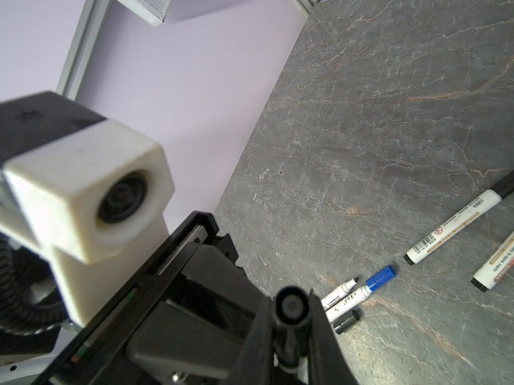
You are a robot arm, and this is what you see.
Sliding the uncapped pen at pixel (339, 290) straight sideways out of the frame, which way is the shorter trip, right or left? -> right
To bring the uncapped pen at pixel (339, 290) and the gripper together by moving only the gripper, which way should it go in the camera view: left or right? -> right
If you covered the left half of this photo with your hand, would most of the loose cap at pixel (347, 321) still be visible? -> yes
